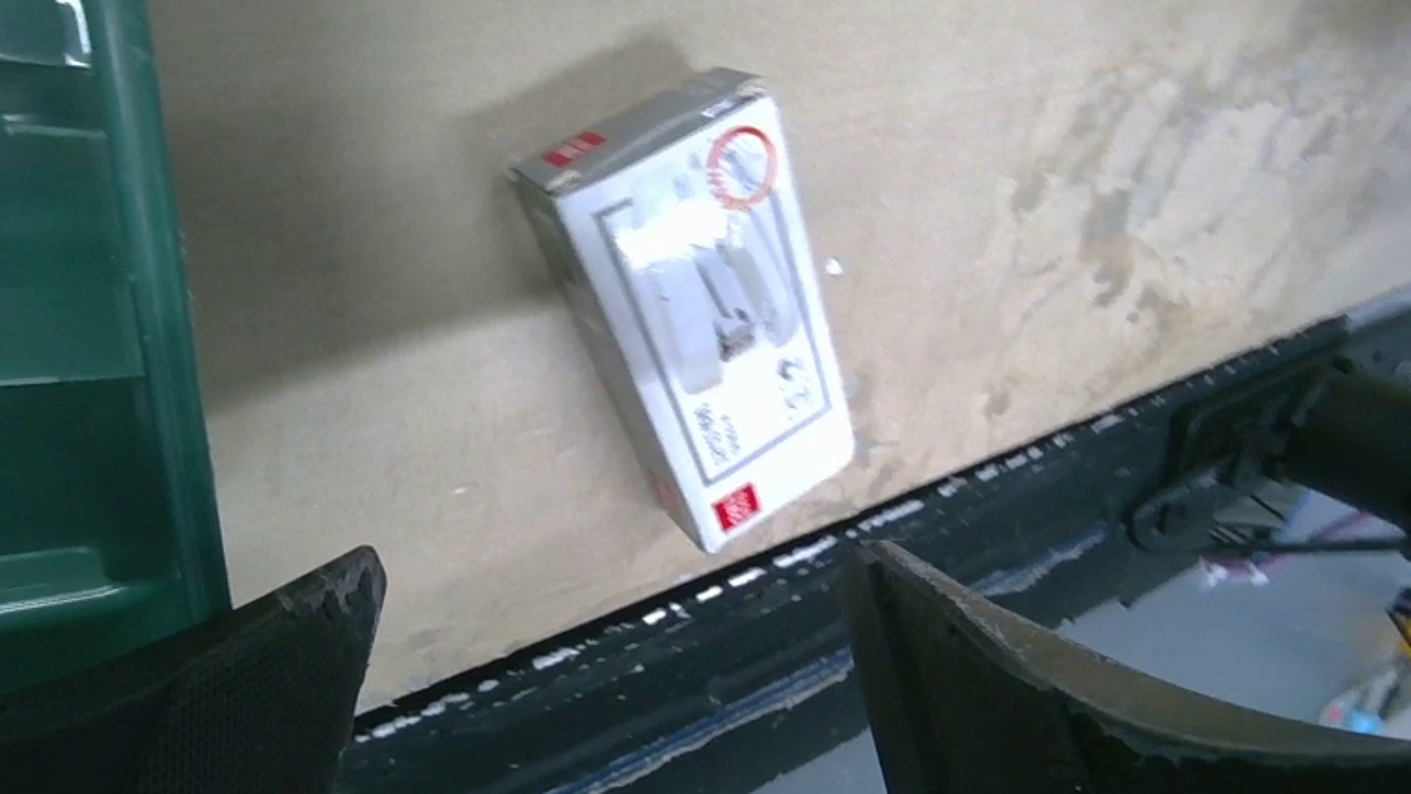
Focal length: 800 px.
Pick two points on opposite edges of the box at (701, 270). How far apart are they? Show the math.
Real size ~ 11.1 cm
Endpoints: (627, 110), (804, 493)
Size in the image = sqrt((804 - 627)**2 + (493 - 110)**2) = 422 px
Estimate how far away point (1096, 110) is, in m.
0.263
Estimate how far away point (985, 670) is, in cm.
9.7
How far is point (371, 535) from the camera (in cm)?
21.0
